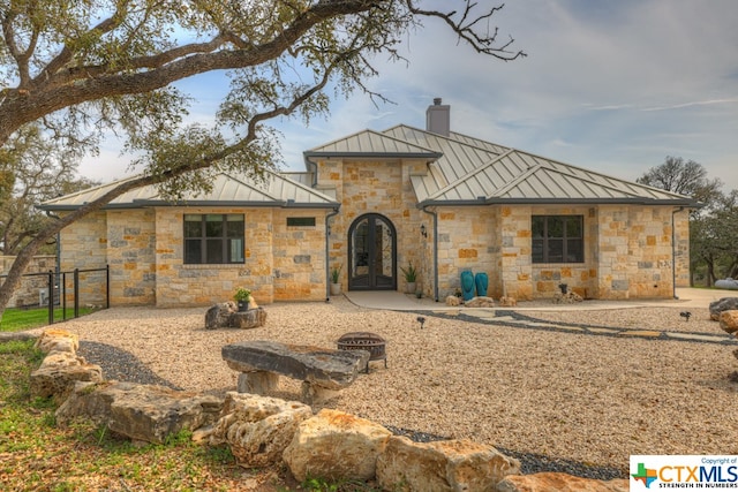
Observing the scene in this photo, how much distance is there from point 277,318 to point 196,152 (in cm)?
419

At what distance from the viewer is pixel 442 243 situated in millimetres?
12492

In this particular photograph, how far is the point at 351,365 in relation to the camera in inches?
171

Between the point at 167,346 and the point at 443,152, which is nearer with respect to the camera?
the point at 167,346

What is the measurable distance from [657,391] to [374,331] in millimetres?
4790

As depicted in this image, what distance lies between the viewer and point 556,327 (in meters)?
8.37

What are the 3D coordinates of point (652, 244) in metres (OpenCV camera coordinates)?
(8.70, -0.04, 12.62)

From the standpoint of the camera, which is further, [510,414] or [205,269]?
[205,269]

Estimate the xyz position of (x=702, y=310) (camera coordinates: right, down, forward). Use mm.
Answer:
(8514, 1647, 10477)

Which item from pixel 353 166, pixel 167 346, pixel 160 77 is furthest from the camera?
pixel 353 166

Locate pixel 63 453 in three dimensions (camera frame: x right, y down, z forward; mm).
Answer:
(-2474, 1684, 3332)

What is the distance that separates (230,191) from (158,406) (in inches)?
370

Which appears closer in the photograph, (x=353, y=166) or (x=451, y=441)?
(x=451, y=441)

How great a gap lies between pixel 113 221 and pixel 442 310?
974cm

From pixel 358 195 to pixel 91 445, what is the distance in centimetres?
1202

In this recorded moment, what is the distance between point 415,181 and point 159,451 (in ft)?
40.5

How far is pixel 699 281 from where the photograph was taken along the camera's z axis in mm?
32281

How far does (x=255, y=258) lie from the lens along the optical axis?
12.0 metres

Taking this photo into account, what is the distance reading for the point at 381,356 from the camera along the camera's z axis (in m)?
5.81

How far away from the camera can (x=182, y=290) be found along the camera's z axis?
11.8m

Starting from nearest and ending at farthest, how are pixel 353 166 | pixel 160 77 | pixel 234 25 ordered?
1. pixel 160 77
2. pixel 234 25
3. pixel 353 166

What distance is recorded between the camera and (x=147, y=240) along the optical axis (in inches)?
478

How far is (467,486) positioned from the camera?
2.61 metres
